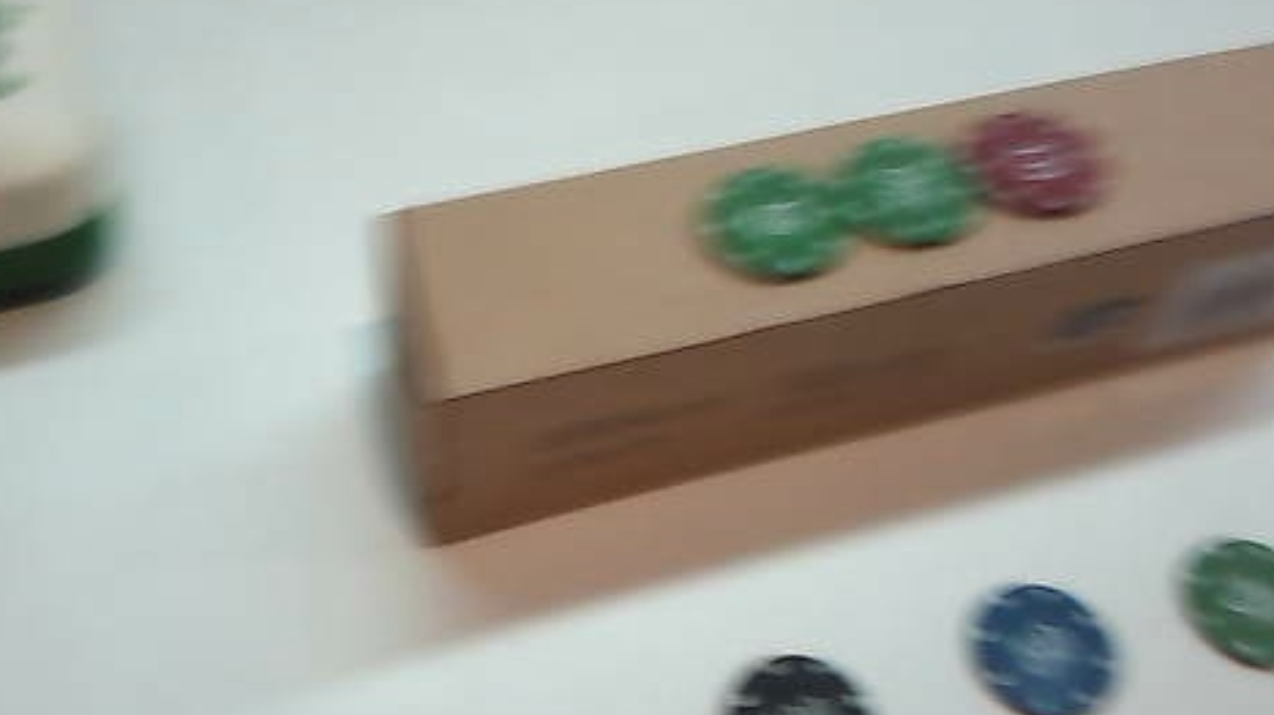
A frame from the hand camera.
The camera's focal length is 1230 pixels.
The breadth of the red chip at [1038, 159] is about 1.5 inches.
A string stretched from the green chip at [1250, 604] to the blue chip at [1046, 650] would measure 2.4 inches.
